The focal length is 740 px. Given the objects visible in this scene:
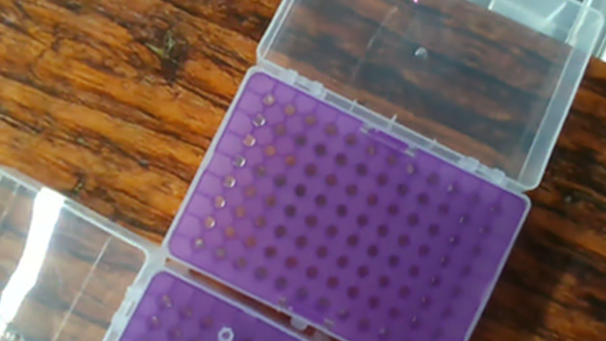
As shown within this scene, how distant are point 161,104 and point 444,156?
0.127 metres

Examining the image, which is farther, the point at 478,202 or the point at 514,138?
the point at 514,138

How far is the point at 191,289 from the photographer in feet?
0.938

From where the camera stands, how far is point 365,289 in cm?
28.6

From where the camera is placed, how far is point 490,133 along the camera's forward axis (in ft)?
1.093

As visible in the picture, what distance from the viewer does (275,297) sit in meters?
0.286

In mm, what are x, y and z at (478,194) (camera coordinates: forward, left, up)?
(288, -68, -9)

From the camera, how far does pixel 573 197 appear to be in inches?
13.17

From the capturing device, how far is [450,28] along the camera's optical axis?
33.4cm

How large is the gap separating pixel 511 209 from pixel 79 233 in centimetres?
18.4

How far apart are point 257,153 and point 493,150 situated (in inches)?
4.44

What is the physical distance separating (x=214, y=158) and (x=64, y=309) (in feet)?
0.338

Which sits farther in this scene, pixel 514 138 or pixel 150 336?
pixel 514 138

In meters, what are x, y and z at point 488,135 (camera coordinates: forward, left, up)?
(0.333, -0.083, 0.016)

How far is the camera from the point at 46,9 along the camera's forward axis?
0.331 metres

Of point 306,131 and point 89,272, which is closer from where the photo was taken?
point 306,131

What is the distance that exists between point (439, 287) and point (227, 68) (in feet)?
0.440

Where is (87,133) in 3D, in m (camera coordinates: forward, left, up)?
(0.330, 0.095, 0.016)

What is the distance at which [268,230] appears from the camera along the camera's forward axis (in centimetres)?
28.7

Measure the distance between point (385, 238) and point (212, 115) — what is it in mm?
99

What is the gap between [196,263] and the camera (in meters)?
0.285
